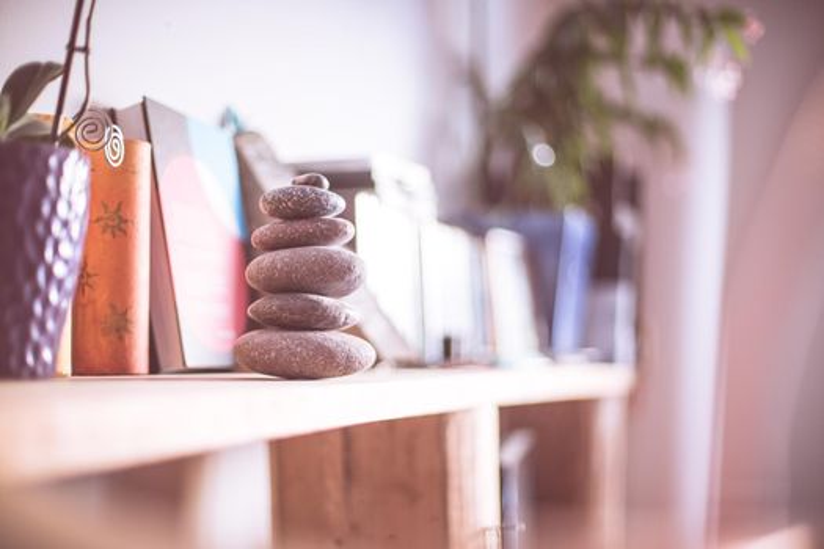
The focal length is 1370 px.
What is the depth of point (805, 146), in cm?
237.3
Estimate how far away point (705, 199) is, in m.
2.391
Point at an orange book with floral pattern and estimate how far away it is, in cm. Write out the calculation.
Location: (116, 269)
Opposite edges: (107, 372), (129, 140)
Apparent size = sqrt((129 - 107)^2 + (372 - 140)^2) = 233 px
True size: about 17.1 cm
Depth = focal length * true size / apparent size = 1370 * 17.1 / 233 = 100.5 cm
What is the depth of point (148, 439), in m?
0.729
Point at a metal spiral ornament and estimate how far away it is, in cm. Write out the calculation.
Location: (101, 135)
Opposite edges: (82, 116), (121, 162)
Apparent size = sqrt((121 - 82)^2 + (162 - 116)^2) = 60 px
True size: about 4.4 cm
Depth = focal length * true size / apparent size = 1370 * 4.4 / 60 = 100.5 cm
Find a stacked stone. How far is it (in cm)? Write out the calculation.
Location: (303, 287)
Opposite edges: (303, 378), (305, 174)
Apparent size = sqrt((305 - 303)^2 + (378 - 174)^2) = 204 px
True size: about 14.9 cm
Depth = focal length * true size / apparent size = 1370 * 14.9 / 204 = 100.1 cm
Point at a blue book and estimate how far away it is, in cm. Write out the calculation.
Location: (573, 281)
Opposite edges: (565, 353), (579, 210)
Apparent size = sqrt((579 - 565)^2 + (353 - 210)^2) = 144 px
True size: about 19.9 cm
Depth = focal length * true size / apparent size = 1370 * 19.9 / 144 = 189.3 cm
